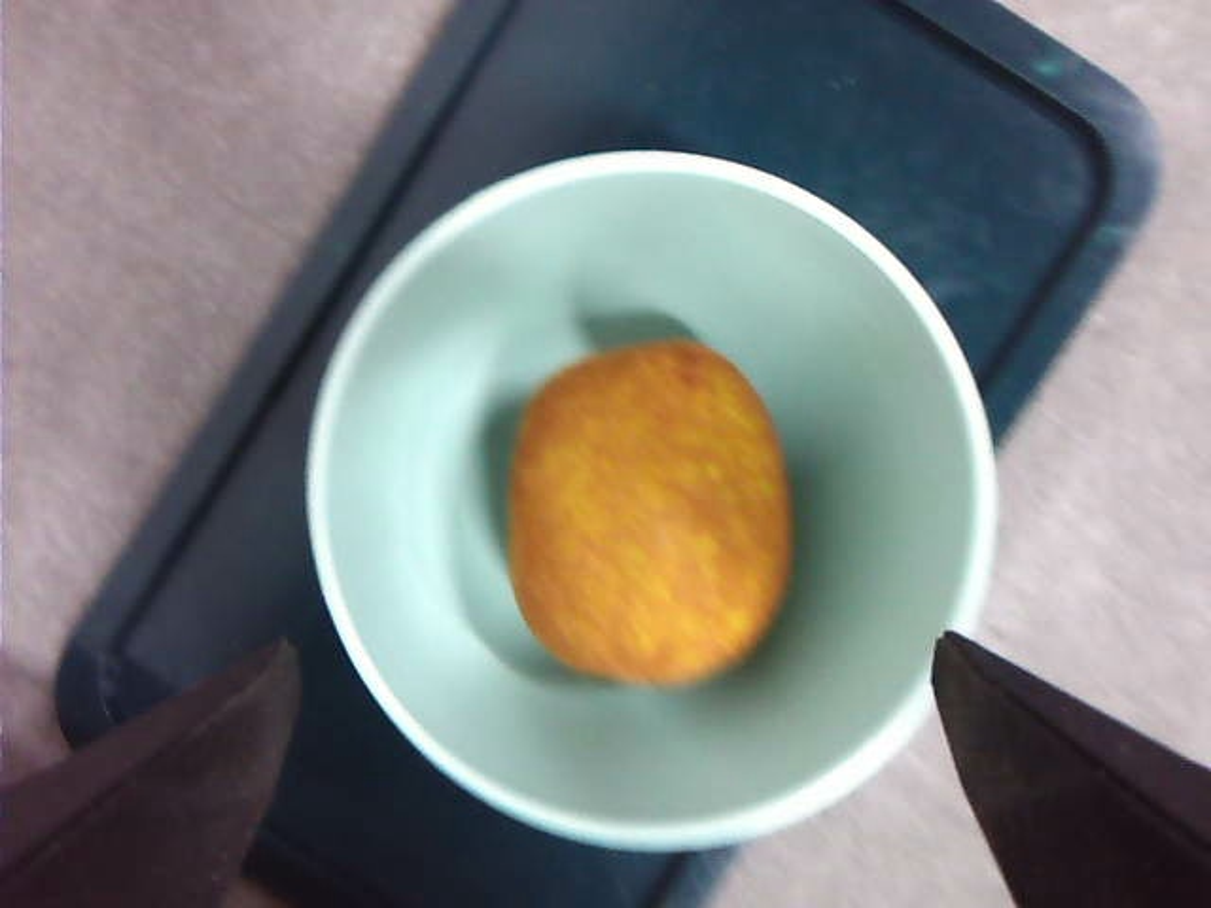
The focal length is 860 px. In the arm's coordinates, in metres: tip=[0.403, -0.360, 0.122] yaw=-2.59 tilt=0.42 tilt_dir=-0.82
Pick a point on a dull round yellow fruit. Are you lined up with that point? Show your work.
Dull round yellow fruit: pixel (649, 496)
Where the gripper would land: (645, 619)
Offset right in the picture ≈ 0.001 m
Offset up in the picture ≈ 0.024 m
Picture right, in the arm's axes = (cos(yaw), sin(yaw)) = (cos(-2.59), sin(-2.59)) = (-0.852, -0.524)
Picture up, in the arm's axes = (-sin(yaw), cos(yaw)) = (0.524, -0.852)
Move = offset right × picture right + offset up × picture up = 0.001 × (-0.852, -0.524) + 0.024 × (0.524, -0.852) = (0.012, -0.021) m
Goal = tip + move = (0.403, -0.360) + (0.012, -0.021) = (0.415, -0.381) m
Length of the move = √(0.012² + (-0.021)²) = 0.024 m
Lined up (within 0.02 m)? 0.024 ≥ 0.02, so no
